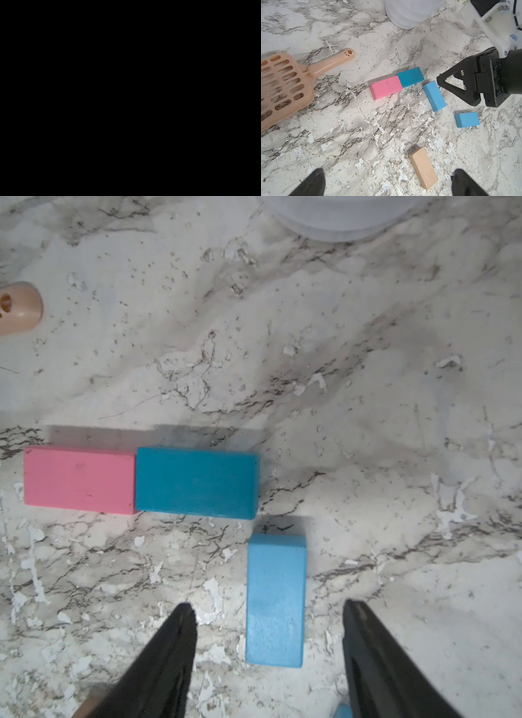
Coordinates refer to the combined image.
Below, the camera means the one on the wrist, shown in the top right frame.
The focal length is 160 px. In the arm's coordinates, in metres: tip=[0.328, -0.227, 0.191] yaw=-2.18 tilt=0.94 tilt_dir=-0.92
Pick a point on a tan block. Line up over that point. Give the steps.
Tan block: at (423, 167)
Going straight down, the gripper lands at: (344, 165)
Gap right in the image ≈ 0.135 m
Gap up in the image ≈ -0.006 m
Image right, in the arm's axes = (cos(yaw), sin(yaw)) = (cos(-2.18), sin(-2.18)) = (-0.572, -0.820)
Image up, in the arm's axes = (-sin(yaw), cos(yaw)) = (0.820, -0.572)
Move = gap right × image right + gap up × image up = 0.135 × (-0.572, -0.820) + (-0.006) × (0.820, -0.572) = (-0.082, -0.107) m
New position = tip + move = (0.328, -0.227) + (-0.082, -0.107) = (0.246, -0.334) m
Distance to move = √((-0.082)² + (-0.107)²) = 0.135 m
Lined up before moving (within 0.02 m)? 0.135 ≥ 0.02, so no
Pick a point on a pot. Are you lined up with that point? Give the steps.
Pot: at (408, 2)
Going straight down, the gripper lands at: (344, 165)
Gap right in the image ≈ 0.081 m
Gap up in the image ≈ 0.264 m
Image right, in the arm's axes = (cos(yaw), sin(yaw)) = (cos(-2.18), sin(-2.18)) = (-0.572, -0.820)
Image up, in the arm's axes = (-sin(yaw), cos(yaw)) = (0.820, -0.572)
Move = gap right × image right + gap up × image up = 0.081 × (-0.572, -0.820) + 0.264 × (0.820, -0.572) = (0.170, -0.217) m
New position = tip + move = (0.328, -0.227) + (0.170, -0.217) = (0.498, -0.444) m
Distance to move = √(0.170² + (-0.217)²) = 0.276 m
Lined up (within 0.02 m)? 0.276 ≥ 0.02, so no
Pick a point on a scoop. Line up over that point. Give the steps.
Scoop: at (269, 90)
Going straight down, the gripper lands at: (344, 165)
Gap right in the image ≈ -0.115 m
Gap up in the image ≈ 0.092 m
Image right, in the arm's axes = (cos(yaw), sin(yaw)) = (cos(-2.18), sin(-2.18)) = (-0.572, -0.820)
Image up, in the arm's axes = (-sin(yaw), cos(yaw)) = (0.820, -0.572)
Move = gap right × image right + gap up × image up = -0.115 × (-0.572, -0.820) + 0.092 × (0.820, -0.572) = (0.141, 0.042) m
New position = tip + move = (0.328, -0.227) + (0.141, 0.042) = (0.469, -0.185) m
Distance to move = √(0.141² + 0.042²) = 0.147 m
Lined up before moving (within 0.02 m)? 0.147 ≥ 0.02, so no
